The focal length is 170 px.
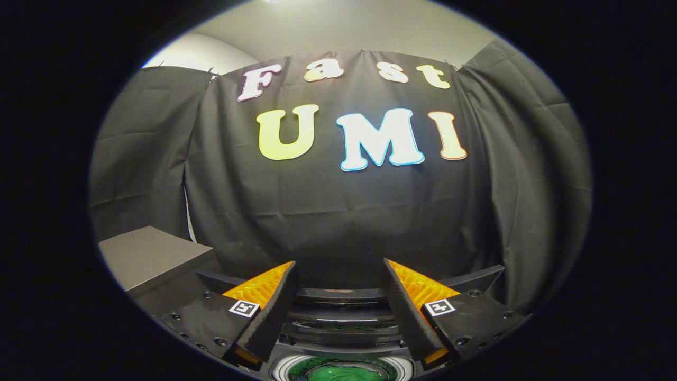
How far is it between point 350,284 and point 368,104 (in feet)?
3.223

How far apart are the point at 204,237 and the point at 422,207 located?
3.678 feet

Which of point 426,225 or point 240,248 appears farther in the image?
point 240,248

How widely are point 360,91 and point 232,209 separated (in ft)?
3.027

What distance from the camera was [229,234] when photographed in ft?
2.484

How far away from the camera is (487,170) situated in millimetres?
574

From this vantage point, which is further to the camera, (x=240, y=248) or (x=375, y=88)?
(x=240, y=248)

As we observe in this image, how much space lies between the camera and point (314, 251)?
0.744 m

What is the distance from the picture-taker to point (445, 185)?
2.181 ft

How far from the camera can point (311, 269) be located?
754mm

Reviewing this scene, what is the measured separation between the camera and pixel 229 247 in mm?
756

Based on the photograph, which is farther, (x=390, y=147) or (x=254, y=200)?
(x=254, y=200)

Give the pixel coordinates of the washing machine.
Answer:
(341, 317)

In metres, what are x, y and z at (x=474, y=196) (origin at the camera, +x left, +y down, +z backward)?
(-0.626, -0.008, -0.650)

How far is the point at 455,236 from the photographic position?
0.680 m

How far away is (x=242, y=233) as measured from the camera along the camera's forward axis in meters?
0.766

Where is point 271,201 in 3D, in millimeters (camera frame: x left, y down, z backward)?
(334, 17, -758)

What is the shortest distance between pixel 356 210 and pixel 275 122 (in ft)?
2.075
